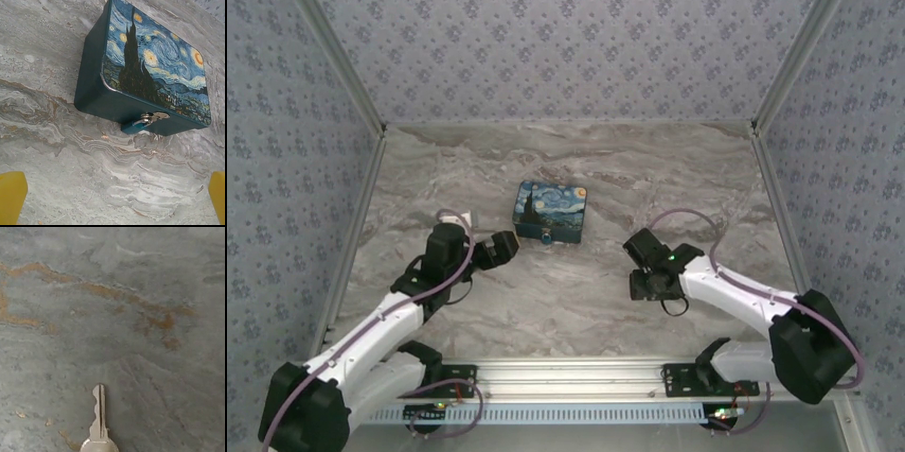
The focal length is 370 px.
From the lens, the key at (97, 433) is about 119 mm away.
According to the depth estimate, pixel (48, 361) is 120 mm from the camera.
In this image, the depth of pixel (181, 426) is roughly 118 mm.
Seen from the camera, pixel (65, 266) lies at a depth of 116 mm.
